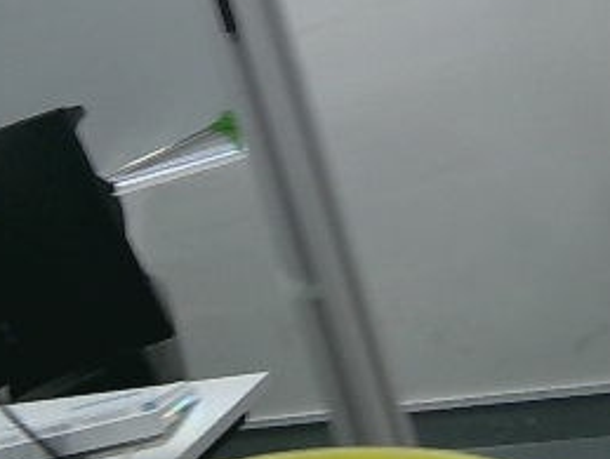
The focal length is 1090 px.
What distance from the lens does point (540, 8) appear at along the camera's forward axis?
7.220 ft

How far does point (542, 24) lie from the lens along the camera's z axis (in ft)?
7.245

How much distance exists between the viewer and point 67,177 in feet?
4.056

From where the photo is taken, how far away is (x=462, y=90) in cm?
231.4

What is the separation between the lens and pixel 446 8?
2.271 metres
